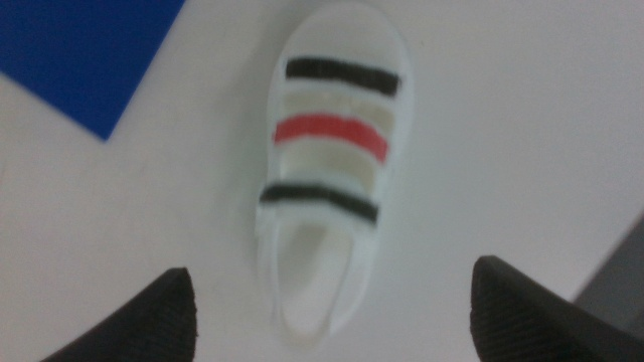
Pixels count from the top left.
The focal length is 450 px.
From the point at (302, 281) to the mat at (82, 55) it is 13.1 centimeters.
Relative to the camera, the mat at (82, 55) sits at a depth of 19.1 centimeters.
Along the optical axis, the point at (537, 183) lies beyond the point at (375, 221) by 3.5 centimeters.
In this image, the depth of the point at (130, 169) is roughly 19.8 centimeters.
